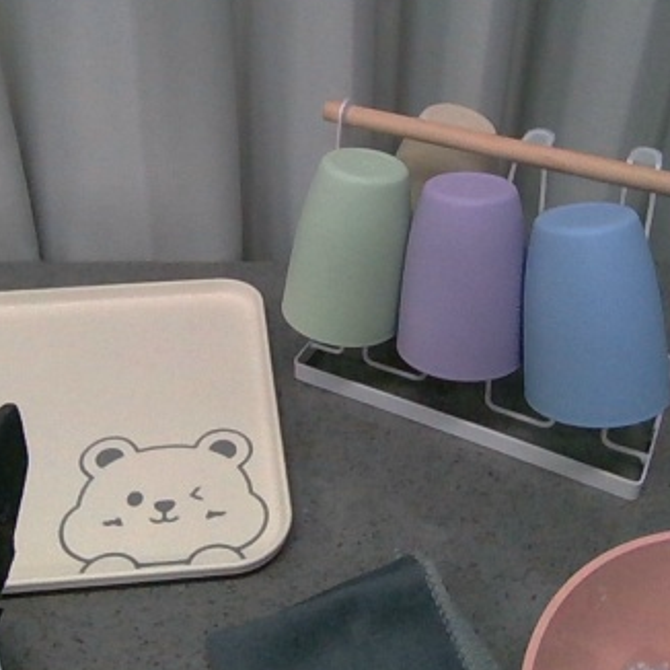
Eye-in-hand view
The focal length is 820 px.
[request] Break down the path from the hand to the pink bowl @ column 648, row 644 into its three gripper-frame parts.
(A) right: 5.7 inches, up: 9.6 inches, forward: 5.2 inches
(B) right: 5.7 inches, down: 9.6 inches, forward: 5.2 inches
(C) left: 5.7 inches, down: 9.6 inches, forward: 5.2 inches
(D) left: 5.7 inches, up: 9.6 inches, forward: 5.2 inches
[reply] B
